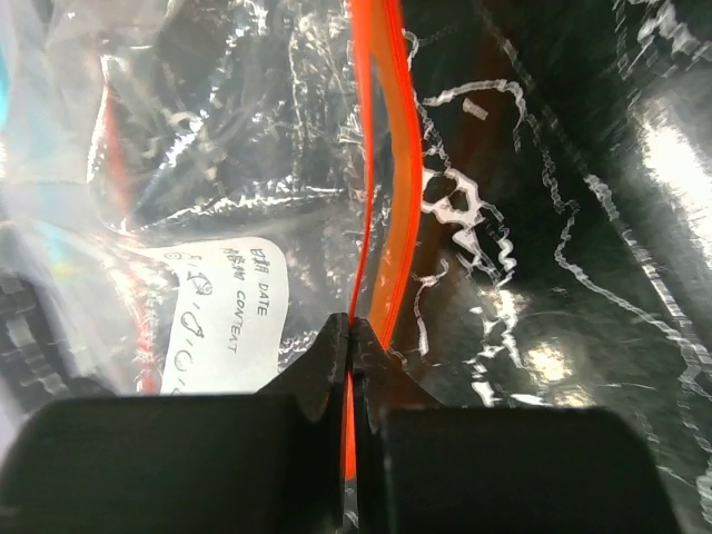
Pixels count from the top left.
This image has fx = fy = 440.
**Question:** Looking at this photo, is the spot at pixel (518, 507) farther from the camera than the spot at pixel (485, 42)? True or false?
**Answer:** False.

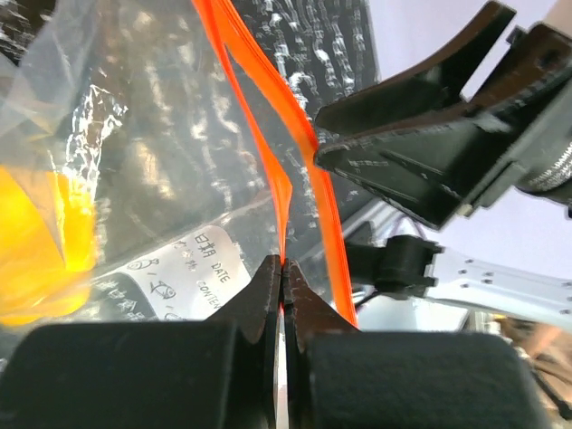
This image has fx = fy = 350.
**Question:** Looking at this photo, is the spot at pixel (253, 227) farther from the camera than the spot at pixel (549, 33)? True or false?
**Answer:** True.

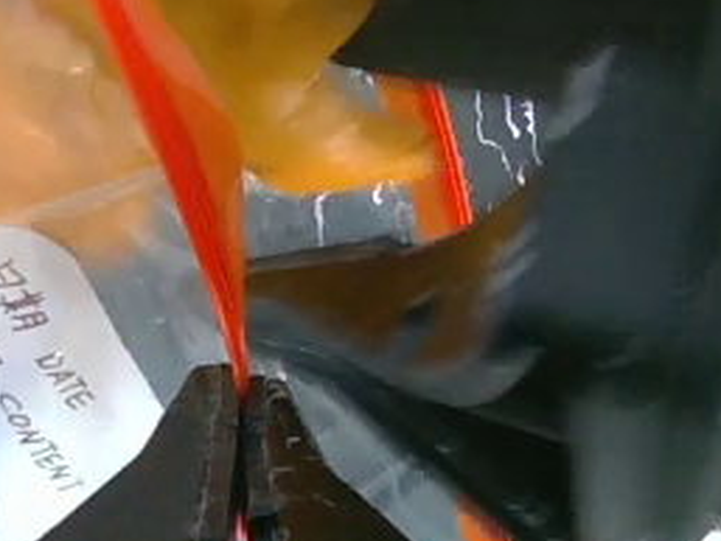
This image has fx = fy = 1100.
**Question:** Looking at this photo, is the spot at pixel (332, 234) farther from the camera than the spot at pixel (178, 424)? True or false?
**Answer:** True.

